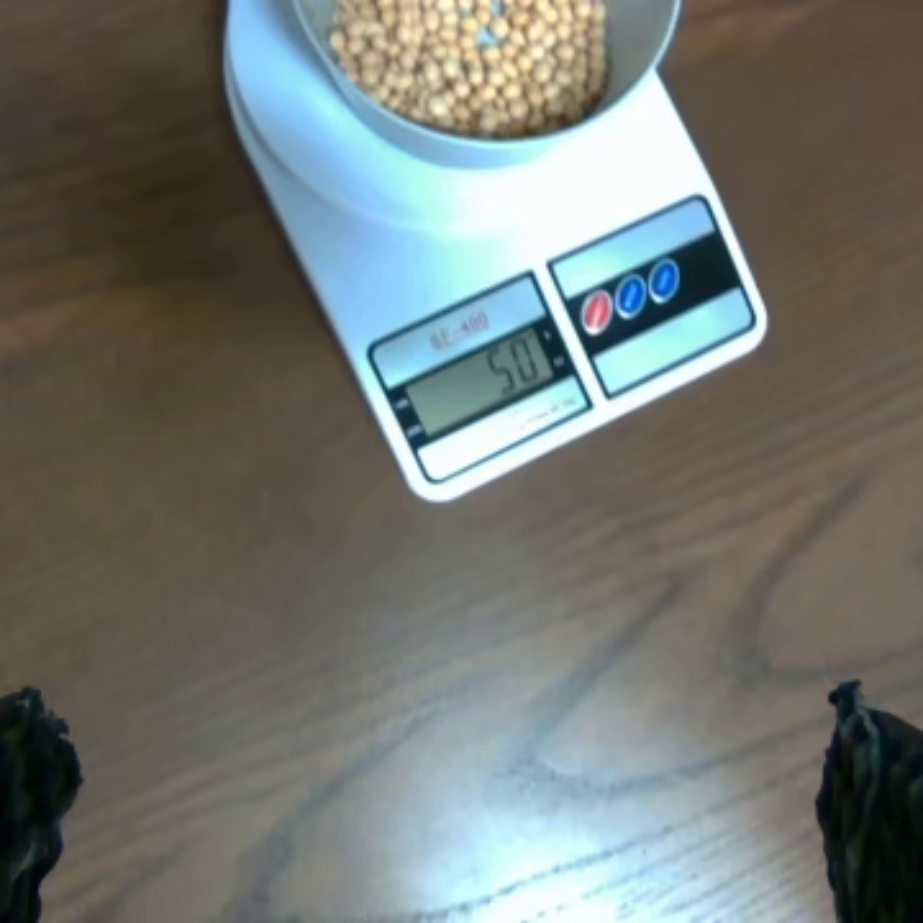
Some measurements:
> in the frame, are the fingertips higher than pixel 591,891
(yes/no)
yes
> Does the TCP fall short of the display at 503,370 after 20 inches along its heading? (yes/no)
no
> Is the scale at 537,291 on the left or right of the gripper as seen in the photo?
right
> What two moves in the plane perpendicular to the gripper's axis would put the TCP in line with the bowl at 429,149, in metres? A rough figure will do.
0.01 metres to the left, 0.05 metres up
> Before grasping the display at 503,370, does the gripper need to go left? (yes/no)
no
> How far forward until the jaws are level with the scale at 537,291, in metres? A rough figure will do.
0.23 metres
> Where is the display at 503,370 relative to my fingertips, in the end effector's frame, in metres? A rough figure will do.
0.02 metres to the right, 0.03 metres down, 0.22 metres forward
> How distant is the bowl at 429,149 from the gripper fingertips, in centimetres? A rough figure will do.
21 centimetres
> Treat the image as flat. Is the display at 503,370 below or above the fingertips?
above
